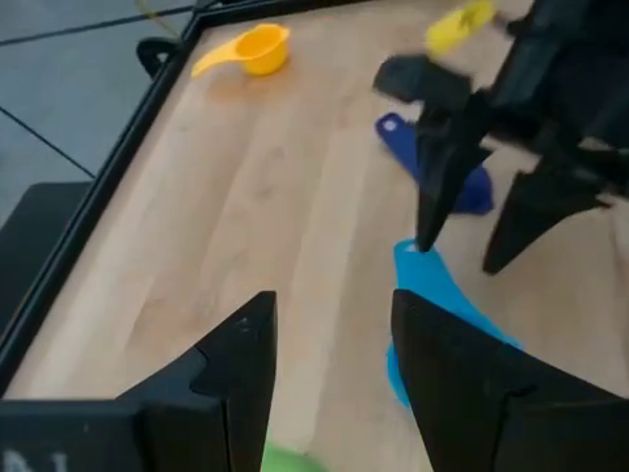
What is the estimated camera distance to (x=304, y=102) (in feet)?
1.582

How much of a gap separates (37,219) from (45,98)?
1.130 meters

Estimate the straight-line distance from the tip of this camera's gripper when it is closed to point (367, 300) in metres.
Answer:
0.226

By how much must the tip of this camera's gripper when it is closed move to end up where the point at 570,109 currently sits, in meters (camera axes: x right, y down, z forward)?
(0.118, -0.081, 0.100)

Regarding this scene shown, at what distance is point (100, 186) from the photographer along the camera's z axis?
48.3 cm

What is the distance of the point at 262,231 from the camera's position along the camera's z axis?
0.397 metres

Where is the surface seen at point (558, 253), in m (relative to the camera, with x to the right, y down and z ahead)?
(0.175, 0.013, 0.310)

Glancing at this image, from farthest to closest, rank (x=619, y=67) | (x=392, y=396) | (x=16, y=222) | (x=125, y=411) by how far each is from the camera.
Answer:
(x=16, y=222)
(x=392, y=396)
(x=619, y=67)
(x=125, y=411)

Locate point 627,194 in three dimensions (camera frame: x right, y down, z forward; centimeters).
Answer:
(18.0, -2.4, 25.0)

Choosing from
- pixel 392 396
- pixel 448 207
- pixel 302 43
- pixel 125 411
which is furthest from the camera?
pixel 302 43

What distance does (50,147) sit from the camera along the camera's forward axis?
7.208ft

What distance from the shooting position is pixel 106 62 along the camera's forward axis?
2550mm

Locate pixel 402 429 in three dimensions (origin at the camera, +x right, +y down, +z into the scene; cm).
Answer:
(5.7, 12.5, 27.5)

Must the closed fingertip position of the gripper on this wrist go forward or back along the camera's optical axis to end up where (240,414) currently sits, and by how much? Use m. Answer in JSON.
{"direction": "back", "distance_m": 0.044}

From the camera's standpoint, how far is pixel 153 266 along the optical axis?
0.411 metres

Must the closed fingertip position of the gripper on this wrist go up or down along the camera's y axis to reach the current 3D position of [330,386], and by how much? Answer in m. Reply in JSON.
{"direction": "down", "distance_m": 0.087}

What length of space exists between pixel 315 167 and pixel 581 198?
23.5cm

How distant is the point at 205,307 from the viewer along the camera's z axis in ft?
1.212

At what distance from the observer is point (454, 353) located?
0.072 meters

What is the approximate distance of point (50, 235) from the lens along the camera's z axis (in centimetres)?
173.0

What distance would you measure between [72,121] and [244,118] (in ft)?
7.368

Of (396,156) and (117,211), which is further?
(117,211)

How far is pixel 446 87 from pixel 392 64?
2.9cm

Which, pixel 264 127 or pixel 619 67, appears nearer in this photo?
pixel 619 67

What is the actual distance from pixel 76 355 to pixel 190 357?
0.378 metres

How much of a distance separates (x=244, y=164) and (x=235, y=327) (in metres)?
0.389
